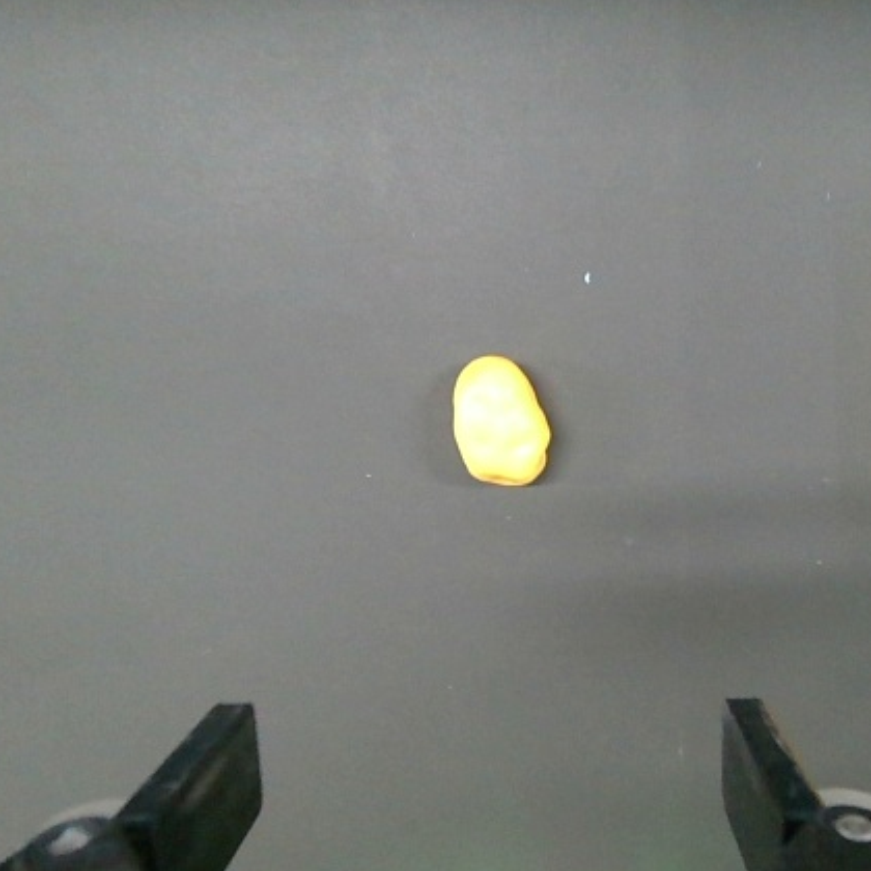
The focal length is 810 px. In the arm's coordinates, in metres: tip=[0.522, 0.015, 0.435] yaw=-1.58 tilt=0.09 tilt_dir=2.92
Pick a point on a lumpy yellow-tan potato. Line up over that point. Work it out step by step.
Lumpy yellow-tan potato: pixel (502, 432)
Where the gripper would land: (539, 438)
Offset right in the image: about -0.025 m
Offset up in the image: about 0.006 m
Image right, in the arm's axes = (cos(yaw), sin(yaw)) = (cos(-1.58), sin(-1.58)) = (-0.009, -1.000)
Image up, in the arm's axes = (-sin(yaw), cos(yaw)) = (1.000, -0.009)
Move = offset right * image right + offset up * image up = -0.025 * (-0.009, -1.000) + 0.006 * (1.000, -0.009) = (0.006, 0.025) m
Goal = tip + move = (0.522, 0.015) + (0.006, 0.025) = (0.528, 0.040) m
Distance to move = sqrt(0.006^2 + 0.025^2) = 0.026 m
Lined up before moving (within 0.02 m)? 0.026 >= 0.02, so no
